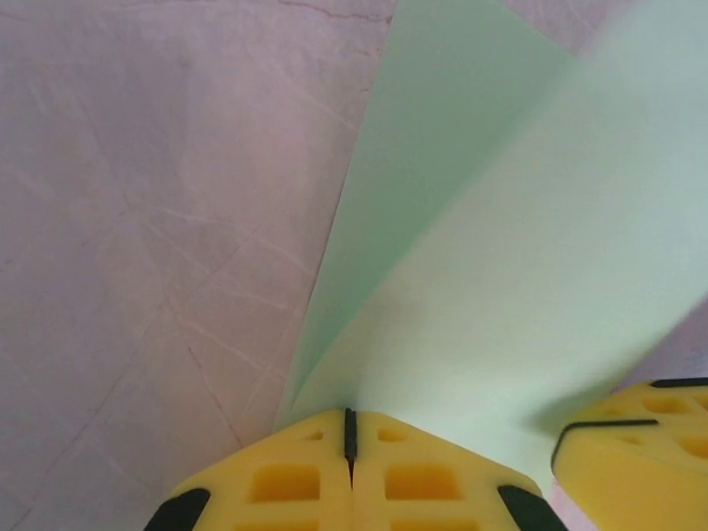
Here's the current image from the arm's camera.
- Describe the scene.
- A pale green sheet that looks like paper is curled or folded over itself above a pinkish, marble-patterned surface. Yellow gripper fingers with black edging meet at the bottom center, at the sheet's lower edge. Another similar yellow part with black edging is at the lower right.
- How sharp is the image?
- The image is somewhat soft and slightly hazy, though the main shapes are still clear.
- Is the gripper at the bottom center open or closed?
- It is closed, with its two fingertips pressed together.
- The spot at pixel column 257, row 174 and the paper @ column 505, row 275: which one is nearer to the camera?
- The spot at pixel column 257, row 174.
